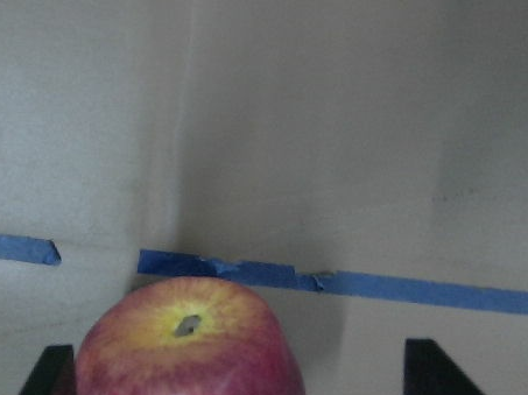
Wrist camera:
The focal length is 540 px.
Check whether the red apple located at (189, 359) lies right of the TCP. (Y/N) N
